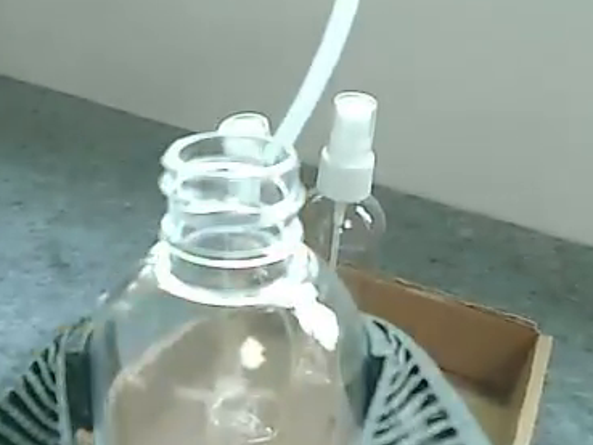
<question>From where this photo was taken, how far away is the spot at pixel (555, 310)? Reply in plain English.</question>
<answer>In this image, the depth of the spot at pixel (555, 310) is roughly 0.416 meters.</answer>
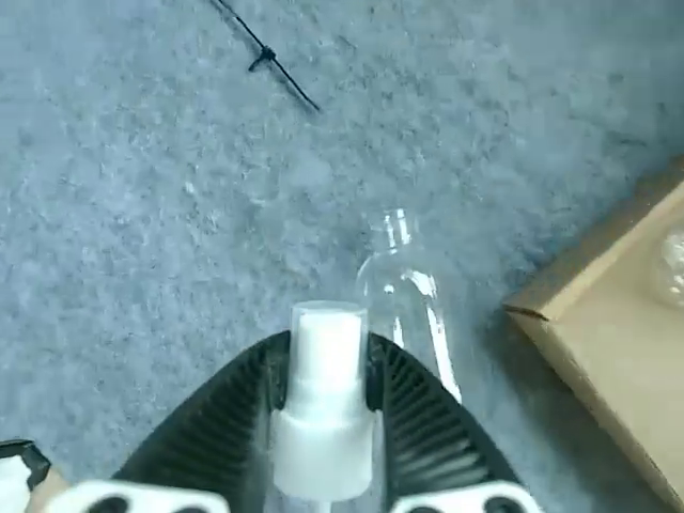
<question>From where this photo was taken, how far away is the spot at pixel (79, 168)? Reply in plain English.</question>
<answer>In this image, the depth of the spot at pixel (79, 168) is roughly 0.214 meters.</answer>
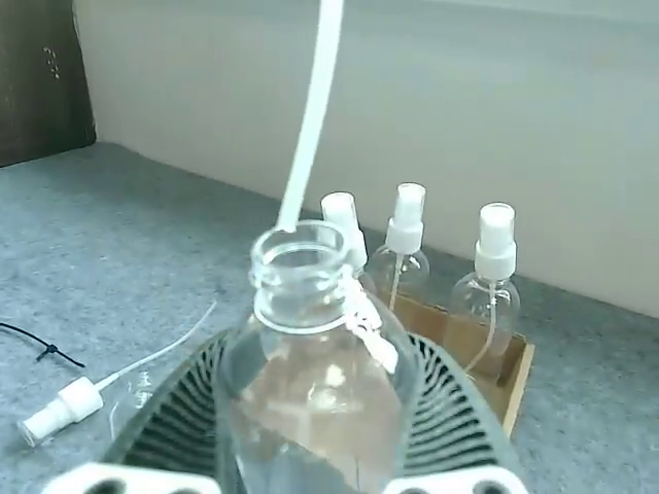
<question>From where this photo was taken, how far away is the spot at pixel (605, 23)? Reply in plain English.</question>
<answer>In this image, the depth of the spot at pixel (605, 23) is roughly 0.361 meters.</answer>
